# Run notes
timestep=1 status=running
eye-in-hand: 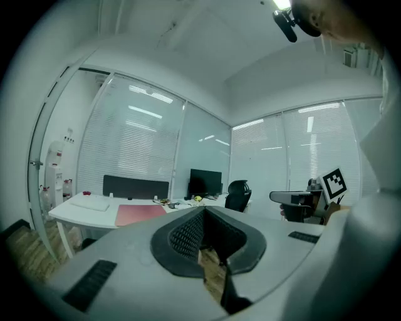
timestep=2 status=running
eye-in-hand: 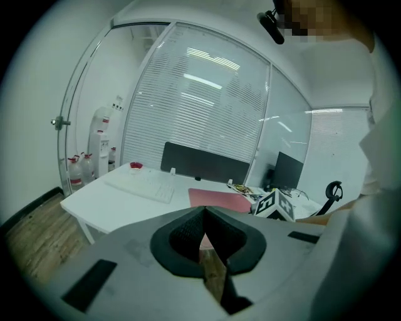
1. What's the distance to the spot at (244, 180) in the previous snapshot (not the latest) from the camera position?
1.063 metres
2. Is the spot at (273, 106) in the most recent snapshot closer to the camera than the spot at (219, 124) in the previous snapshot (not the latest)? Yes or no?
yes
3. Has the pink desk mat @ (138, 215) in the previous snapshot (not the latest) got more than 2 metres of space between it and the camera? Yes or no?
no
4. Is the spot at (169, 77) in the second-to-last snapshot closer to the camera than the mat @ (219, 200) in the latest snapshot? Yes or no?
no
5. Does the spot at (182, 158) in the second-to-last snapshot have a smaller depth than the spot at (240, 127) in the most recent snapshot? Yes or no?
no
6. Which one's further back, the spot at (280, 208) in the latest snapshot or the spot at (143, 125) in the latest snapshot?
the spot at (143, 125) in the latest snapshot
